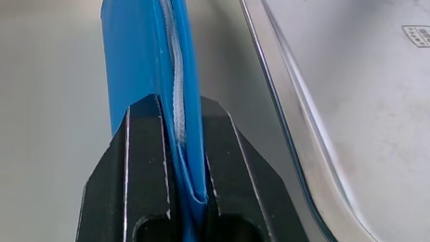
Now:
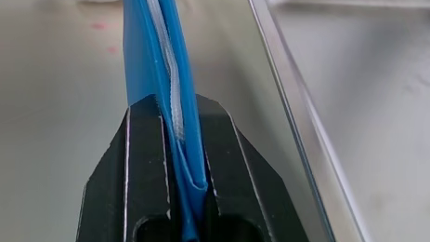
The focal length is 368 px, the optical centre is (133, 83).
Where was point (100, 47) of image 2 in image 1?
out of view
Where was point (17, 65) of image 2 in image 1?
out of view
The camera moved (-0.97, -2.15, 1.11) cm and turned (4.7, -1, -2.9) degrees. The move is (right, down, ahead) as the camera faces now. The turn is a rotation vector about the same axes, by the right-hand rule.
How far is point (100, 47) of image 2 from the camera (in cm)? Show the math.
Match in image 1: out of view, so can't triangulate
Depth by eye ~ 25.2 cm
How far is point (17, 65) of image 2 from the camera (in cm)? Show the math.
Match in image 1: out of view, so can't triangulate
Depth by eye ~ 23.9 cm
